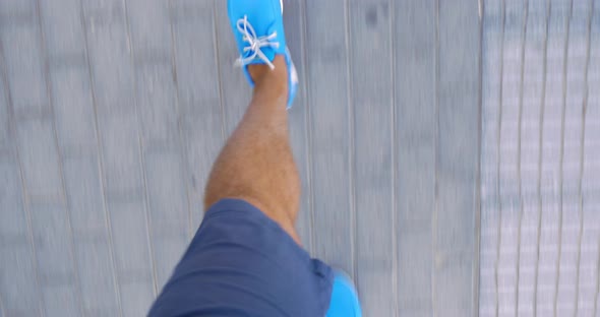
The distance from the camera to the white shoelace is 1.21m.
